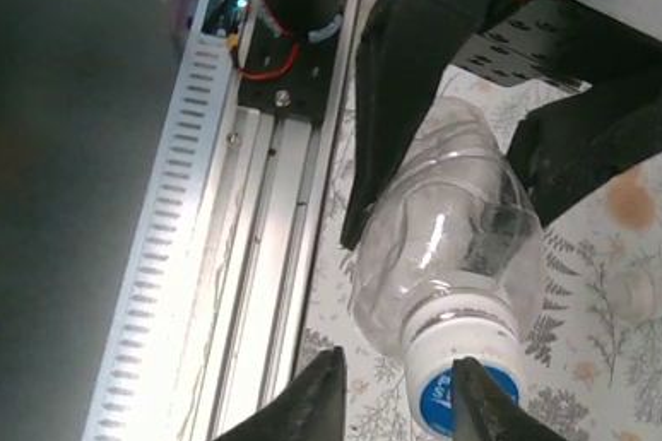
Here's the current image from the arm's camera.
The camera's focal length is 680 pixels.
Question: If the image were cropped to keep only x < width / 2, would the white cap at (x=457, y=327) be cut out?
Answer: Yes

Question: Which side edge, right or left, could the white cap at (x=457, y=327) reach with the shorter sideways trip?
Answer: Right

